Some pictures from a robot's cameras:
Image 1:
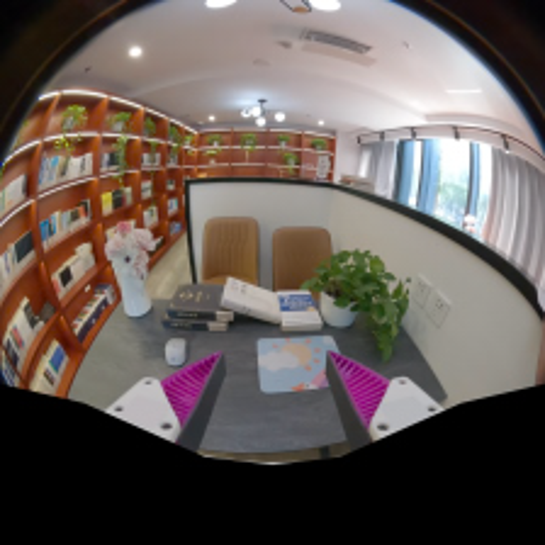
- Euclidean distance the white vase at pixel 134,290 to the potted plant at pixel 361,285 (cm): 77.5
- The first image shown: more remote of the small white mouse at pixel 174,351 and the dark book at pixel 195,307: dark book
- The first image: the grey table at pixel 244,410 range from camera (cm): 43.6
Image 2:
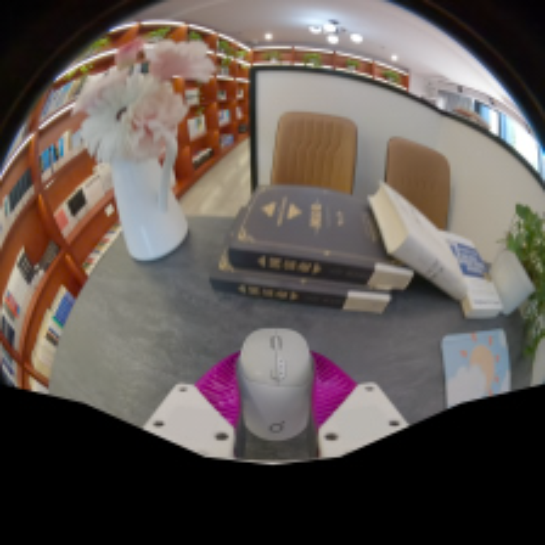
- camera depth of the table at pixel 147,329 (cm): 24.0
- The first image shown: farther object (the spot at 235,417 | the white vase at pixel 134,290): white vase at pixel 134,290
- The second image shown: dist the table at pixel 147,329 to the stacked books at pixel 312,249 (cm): 23.8
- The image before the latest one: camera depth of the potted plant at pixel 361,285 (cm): 59.1
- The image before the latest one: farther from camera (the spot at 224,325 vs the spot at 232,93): spot at 232,93
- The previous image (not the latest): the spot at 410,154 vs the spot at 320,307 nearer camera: spot at 320,307
